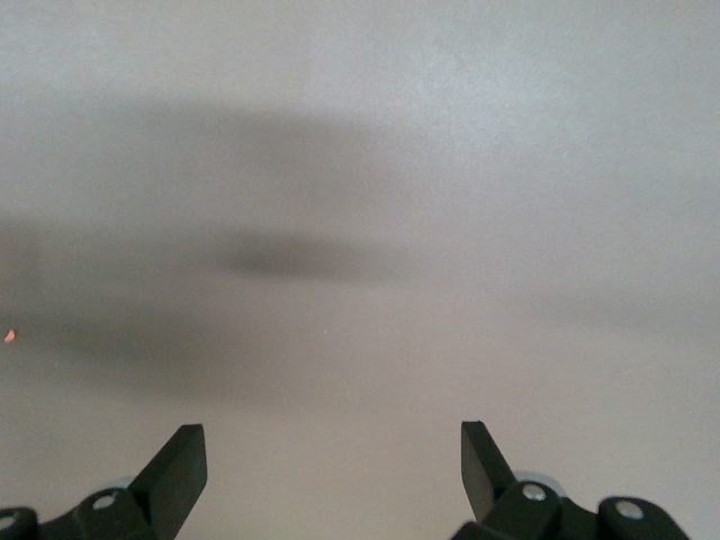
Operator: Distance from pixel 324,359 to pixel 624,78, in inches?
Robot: 13.2 in.
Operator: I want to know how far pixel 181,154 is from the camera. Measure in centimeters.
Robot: 35.4 cm.
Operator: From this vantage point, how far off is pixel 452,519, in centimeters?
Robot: 47.3 cm.
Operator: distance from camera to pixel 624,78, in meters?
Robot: 0.319 m.
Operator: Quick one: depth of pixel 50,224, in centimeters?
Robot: 38.1 cm.
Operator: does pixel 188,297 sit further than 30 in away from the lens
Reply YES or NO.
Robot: NO.
